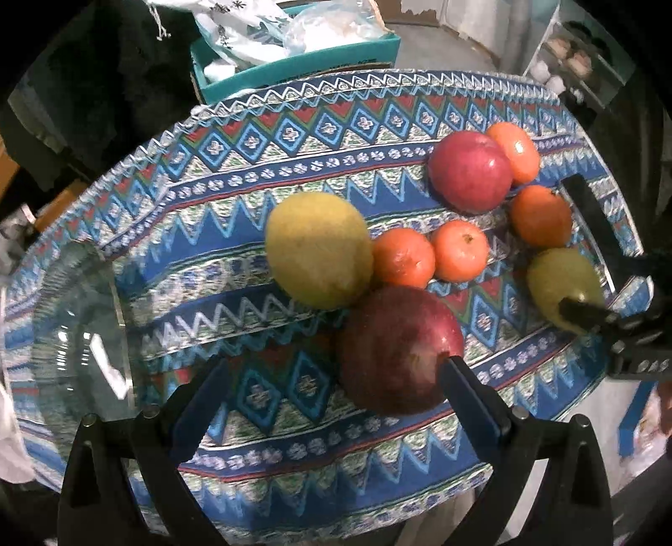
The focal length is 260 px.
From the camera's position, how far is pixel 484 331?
0.572ft

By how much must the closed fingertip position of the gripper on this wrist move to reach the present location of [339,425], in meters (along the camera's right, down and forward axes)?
(0.003, 0.058, 0.020)

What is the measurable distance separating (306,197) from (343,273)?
0.168 feet

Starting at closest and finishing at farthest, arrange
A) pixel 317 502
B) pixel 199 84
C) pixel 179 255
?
pixel 317 502 < pixel 179 255 < pixel 199 84

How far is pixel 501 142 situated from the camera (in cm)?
17.1

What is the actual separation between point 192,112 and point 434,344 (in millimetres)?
452

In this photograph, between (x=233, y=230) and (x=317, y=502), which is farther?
(x=233, y=230)

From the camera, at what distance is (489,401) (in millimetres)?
68

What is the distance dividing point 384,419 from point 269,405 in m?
0.078

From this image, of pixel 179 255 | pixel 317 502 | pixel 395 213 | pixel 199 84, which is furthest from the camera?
pixel 199 84

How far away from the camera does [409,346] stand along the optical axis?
4.33 inches

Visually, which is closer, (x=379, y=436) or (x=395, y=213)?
(x=379, y=436)

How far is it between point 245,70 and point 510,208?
38.3cm

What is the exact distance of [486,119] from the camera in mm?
224

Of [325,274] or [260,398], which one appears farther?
[260,398]

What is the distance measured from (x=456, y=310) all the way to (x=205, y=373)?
17.3 cm

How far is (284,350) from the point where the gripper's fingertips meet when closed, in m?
0.047

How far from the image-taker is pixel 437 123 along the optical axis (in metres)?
0.221

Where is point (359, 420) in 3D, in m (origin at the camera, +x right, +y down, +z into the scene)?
(0.017, 0.092, 0.155)

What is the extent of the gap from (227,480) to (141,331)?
5.38 inches

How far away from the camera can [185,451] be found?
0.190 feet

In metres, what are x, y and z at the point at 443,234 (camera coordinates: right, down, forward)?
(0.073, -0.033, 0.159)

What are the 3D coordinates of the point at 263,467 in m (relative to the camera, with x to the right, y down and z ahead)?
(-0.047, 0.121, 0.133)

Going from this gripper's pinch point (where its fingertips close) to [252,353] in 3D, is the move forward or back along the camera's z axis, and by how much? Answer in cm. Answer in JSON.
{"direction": "forward", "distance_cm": 2.8}

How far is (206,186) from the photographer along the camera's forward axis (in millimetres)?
184

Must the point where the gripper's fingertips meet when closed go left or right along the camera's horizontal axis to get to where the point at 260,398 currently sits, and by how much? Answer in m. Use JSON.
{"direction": "left", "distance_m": 0.048}

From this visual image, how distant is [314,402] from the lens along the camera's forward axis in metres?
0.150
